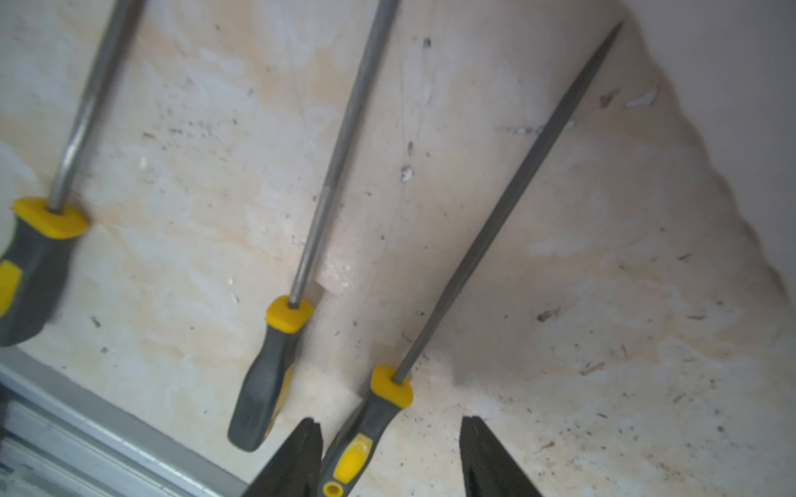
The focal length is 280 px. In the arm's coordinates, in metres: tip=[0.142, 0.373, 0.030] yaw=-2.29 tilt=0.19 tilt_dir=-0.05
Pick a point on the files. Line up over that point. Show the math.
Files: at (317, 224)
Going straight down, the gripper lands at: (396, 405)
Error right in the picture: about -0.027 m
Error up in the picture: about 0.059 m
Picture right, in the arm's axes = (cos(yaw), sin(yaw)) = (cos(-2.29), sin(-2.29)) = (-0.659, -0.752)
Picture up, in the arm's axes = (-sin(yaw), cos(yaw)) = (0.752, -0.659)
Move = error right * picture right + error up * picture up = -0.027 * (-0.659, -0.752) + 0.059 * (0.752, -0.659) = (0.062, -0.019) m
Target = tip + move = (0.142, 0.373) + (0.062, -0.019) = (0.204, 0.354) m
Distance to move = sqrt(0.062^2 + (-0.019)^2) = 0.065 m
Already lined up (within 0.02 m)? 0.065 >= 0.02, so no
